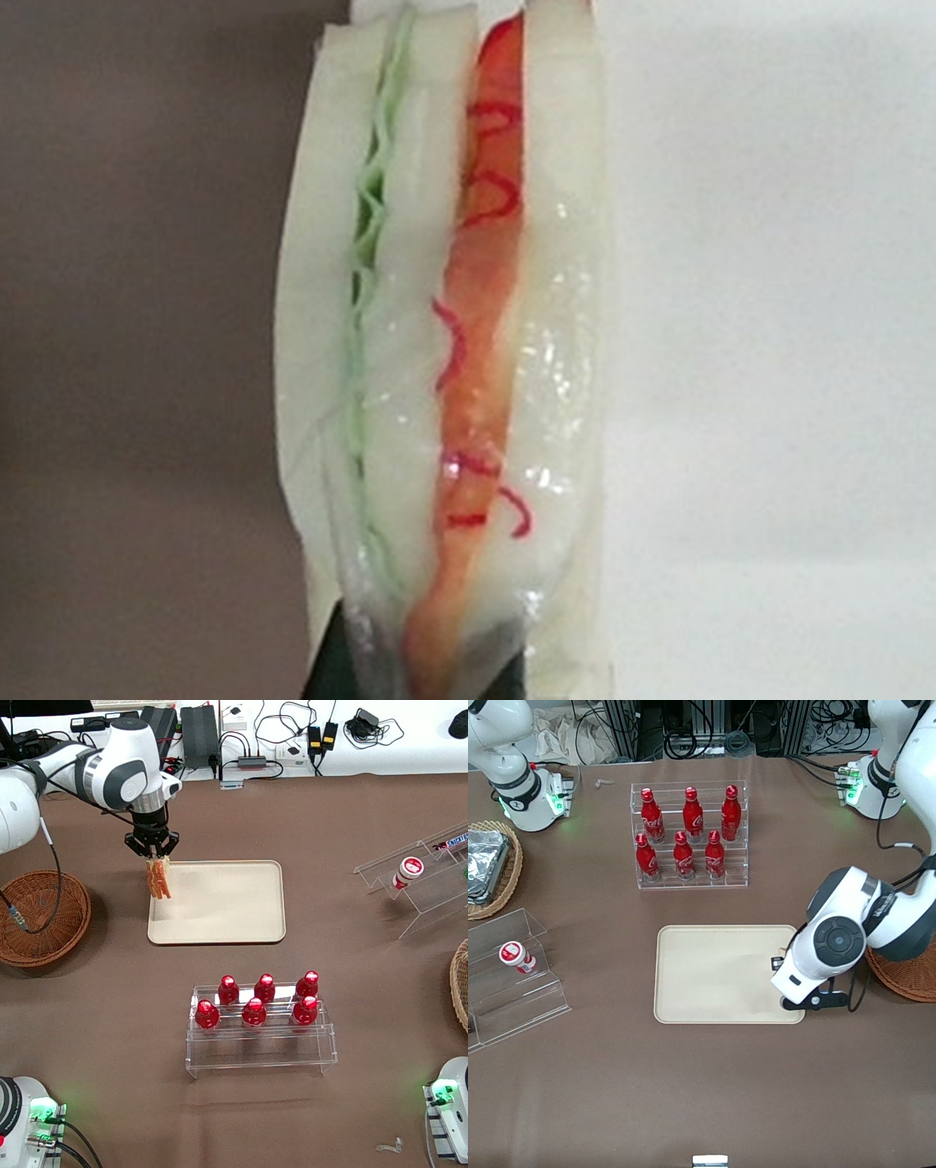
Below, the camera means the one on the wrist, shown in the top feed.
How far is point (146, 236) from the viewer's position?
308 millimetres

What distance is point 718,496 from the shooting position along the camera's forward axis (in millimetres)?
320

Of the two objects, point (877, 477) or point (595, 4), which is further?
point (877, 477)

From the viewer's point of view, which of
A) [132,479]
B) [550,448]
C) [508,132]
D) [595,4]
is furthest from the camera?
[132,479]

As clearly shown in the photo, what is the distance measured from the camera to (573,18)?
6.90 inches

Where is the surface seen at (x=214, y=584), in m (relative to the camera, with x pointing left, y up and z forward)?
(0.077, -0.072, 0.353)

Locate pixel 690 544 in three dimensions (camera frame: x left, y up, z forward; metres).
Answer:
(-0.067, -0.058, 0.328)

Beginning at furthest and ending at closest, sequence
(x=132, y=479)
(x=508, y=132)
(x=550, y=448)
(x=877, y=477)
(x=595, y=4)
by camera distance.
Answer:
(x=132, y=479)
(x=877, y=477)
(x=595, y=4)
(x=508, y=132)
(x=550, y=448)

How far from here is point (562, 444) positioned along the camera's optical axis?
0.482ft

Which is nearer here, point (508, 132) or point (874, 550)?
point (508, 132)

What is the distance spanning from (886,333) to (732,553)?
0.08m

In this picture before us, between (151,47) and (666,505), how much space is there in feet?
0.62

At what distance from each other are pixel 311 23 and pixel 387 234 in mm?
138

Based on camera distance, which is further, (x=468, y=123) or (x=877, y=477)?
(x=877, y=477)

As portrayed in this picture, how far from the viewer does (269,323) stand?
31.6 cm

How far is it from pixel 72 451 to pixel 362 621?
222mm

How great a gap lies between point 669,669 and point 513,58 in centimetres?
23.4

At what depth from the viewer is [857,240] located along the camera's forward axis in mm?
286

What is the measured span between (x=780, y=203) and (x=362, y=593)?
0.605 ft

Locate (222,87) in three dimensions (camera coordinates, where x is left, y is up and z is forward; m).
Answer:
(0.063, 0.068, 0.289)

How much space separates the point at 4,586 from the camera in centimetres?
36.0

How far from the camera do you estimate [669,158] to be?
0.924 feet

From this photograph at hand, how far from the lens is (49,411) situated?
333 mm
